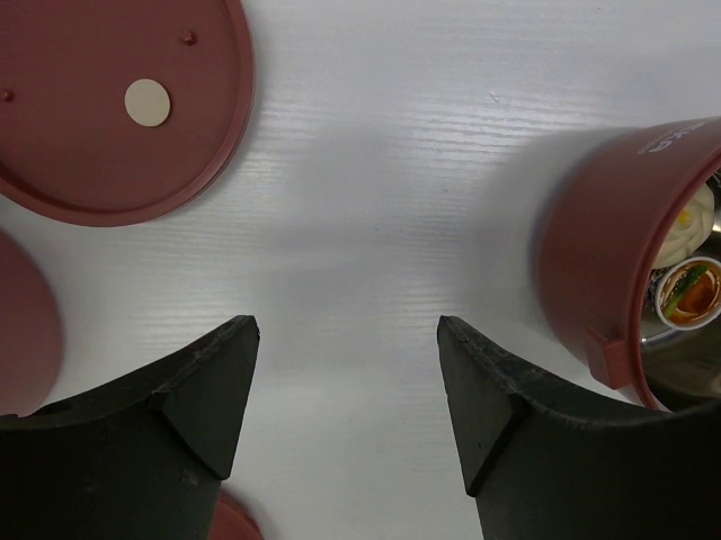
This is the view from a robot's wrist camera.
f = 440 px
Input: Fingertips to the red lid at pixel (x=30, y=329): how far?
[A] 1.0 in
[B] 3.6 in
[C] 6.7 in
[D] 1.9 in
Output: [C] 6.7 in
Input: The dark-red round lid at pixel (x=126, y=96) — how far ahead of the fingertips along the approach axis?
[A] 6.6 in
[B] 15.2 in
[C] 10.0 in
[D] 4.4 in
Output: [D] 4.4 in
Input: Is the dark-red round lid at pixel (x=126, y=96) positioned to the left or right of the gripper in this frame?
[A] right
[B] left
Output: [B] left
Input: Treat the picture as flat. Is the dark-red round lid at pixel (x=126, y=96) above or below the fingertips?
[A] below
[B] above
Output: [B] above
